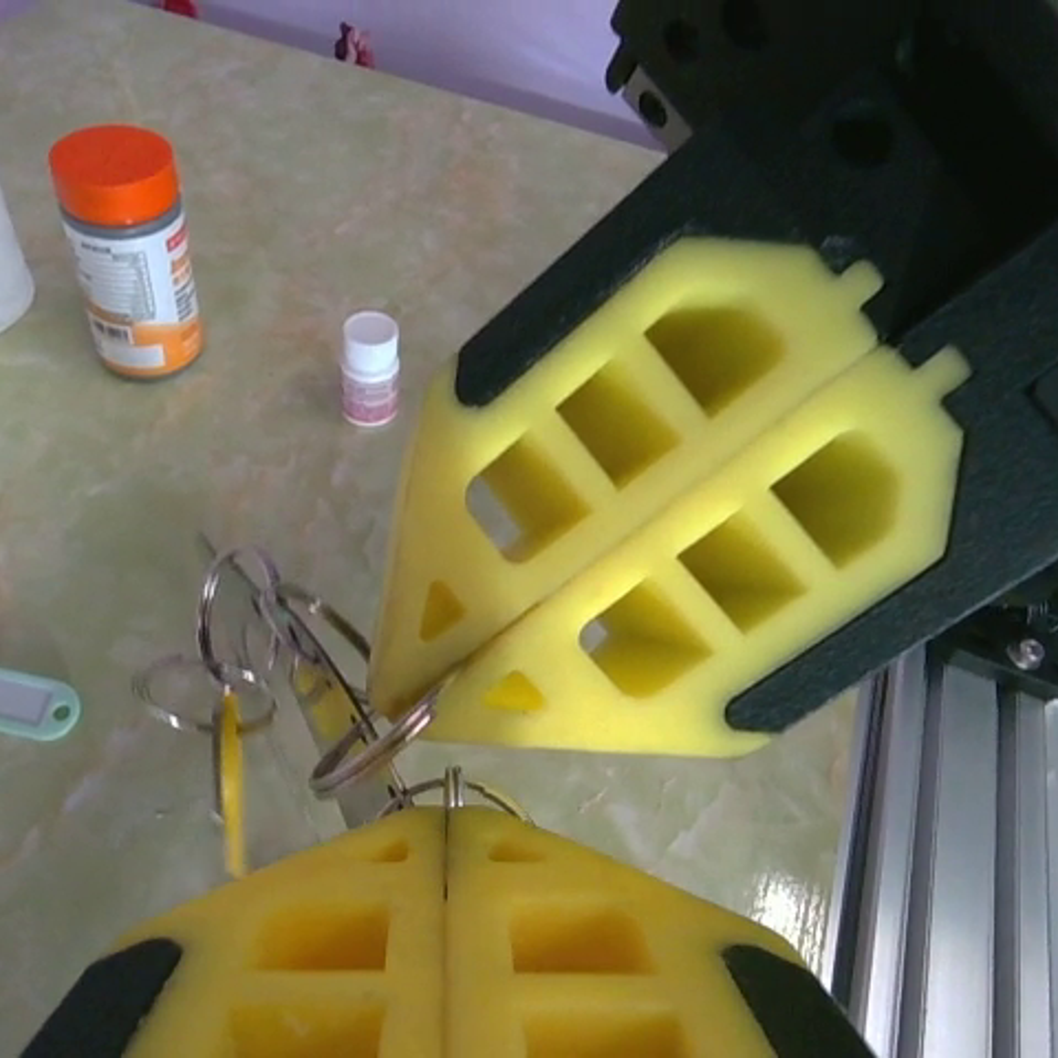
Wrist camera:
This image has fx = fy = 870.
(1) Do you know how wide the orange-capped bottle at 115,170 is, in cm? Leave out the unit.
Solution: 4.9
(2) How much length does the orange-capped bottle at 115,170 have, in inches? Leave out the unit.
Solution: 4.5
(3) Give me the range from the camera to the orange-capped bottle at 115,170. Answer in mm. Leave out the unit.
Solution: 362
